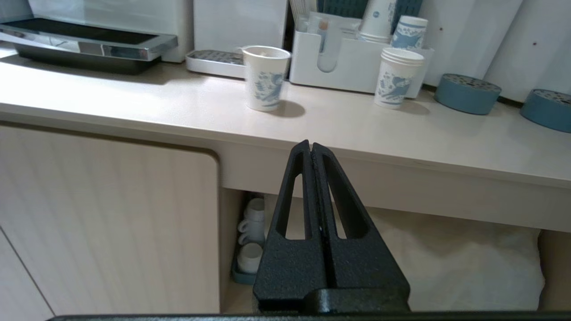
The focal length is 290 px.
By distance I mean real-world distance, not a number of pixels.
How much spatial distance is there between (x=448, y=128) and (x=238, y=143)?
37.5 centimetres

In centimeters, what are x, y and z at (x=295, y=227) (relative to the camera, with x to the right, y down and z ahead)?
(2.3, 15.5, 70.3)

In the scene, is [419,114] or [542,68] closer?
[419,114]

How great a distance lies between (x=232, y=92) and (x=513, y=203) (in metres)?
0.495

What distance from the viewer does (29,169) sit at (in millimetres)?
456

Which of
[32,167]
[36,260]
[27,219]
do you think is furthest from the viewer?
[36,260]

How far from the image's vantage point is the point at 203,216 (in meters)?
0.490

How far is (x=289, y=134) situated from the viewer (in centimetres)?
42.5

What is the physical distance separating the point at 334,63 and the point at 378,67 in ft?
0.287

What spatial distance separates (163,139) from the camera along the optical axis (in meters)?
0.419

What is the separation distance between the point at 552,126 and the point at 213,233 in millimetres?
699

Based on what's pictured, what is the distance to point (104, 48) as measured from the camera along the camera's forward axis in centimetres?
48.9

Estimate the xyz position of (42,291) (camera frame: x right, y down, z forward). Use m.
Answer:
(-0.547, 0.291, 0.652)

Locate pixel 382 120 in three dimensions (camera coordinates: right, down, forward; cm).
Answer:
(16.8, -7.4, 51.2)

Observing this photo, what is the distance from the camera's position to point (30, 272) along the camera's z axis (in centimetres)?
61.2

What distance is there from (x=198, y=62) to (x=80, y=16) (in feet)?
0.841

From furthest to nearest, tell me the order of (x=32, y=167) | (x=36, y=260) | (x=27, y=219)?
(x=36, y=260) > (x=27, y=219) > (x=32, y=167)

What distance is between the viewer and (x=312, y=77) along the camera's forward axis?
23.54 inches

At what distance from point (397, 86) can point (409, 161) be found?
18.7cm

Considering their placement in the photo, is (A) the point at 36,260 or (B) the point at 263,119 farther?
(A) the point at 36,260

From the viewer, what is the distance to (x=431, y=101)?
0.638m

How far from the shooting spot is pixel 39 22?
0.561m

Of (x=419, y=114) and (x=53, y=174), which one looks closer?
(x=53, y=174)
